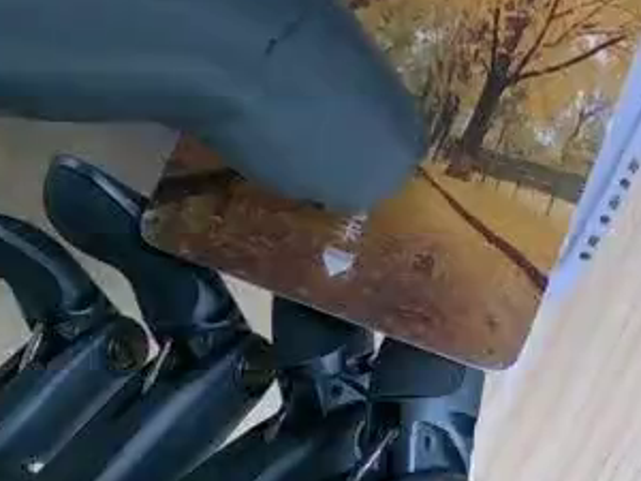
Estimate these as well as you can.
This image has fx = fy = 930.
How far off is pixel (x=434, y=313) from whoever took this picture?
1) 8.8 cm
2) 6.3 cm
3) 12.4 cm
3)
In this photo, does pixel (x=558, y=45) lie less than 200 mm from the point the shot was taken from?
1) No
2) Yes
2)
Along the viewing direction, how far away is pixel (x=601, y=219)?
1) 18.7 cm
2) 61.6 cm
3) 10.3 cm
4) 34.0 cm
1)
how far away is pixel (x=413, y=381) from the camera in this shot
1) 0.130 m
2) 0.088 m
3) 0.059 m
1)
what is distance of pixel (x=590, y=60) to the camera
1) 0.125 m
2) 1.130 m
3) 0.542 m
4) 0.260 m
1)
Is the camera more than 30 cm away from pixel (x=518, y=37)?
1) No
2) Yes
1)
